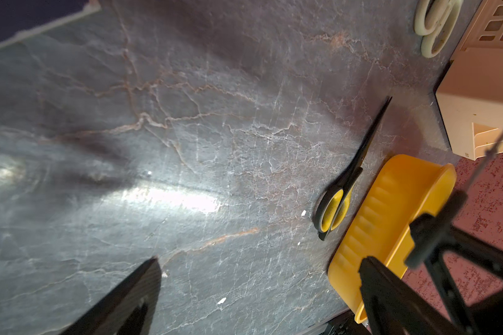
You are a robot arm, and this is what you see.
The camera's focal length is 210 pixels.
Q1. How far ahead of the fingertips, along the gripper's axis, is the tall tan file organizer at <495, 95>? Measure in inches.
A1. Roughly 8.0 inches.

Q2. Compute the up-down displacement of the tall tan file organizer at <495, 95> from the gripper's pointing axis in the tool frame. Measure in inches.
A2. I'd say 1.1 inches up.

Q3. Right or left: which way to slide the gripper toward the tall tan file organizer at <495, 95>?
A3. That's right.

